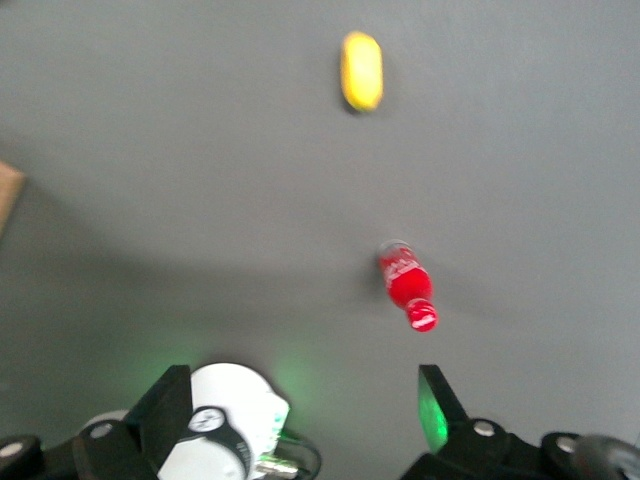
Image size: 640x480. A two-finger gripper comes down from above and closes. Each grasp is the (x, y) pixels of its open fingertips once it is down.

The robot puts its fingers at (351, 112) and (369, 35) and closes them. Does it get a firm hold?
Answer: Yes

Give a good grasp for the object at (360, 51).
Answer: [[335, 72], [386, 71]]

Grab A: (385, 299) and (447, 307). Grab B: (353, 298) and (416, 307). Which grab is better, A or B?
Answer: A

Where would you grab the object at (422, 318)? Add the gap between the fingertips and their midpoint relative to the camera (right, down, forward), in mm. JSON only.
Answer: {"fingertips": [[392, 311], [436, 289]], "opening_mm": 50, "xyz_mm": [92, 62, 394]}

